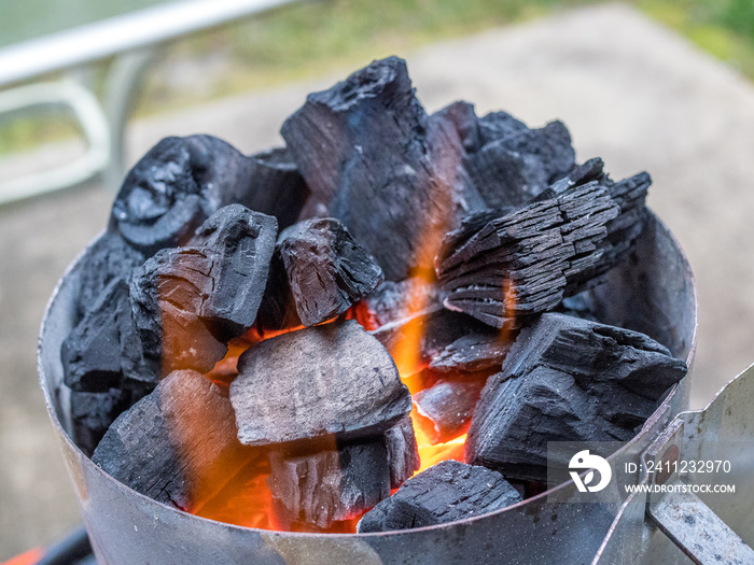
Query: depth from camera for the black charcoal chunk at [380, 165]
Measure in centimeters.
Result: 31.6 cm.
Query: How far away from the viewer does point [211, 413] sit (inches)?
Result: 10.7 in.
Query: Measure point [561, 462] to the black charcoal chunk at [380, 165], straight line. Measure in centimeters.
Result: 10.1 cm.
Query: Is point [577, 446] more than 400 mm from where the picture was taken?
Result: No.
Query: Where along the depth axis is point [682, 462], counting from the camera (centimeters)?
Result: 26.0 cm.
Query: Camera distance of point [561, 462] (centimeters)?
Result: 26.6 cm.
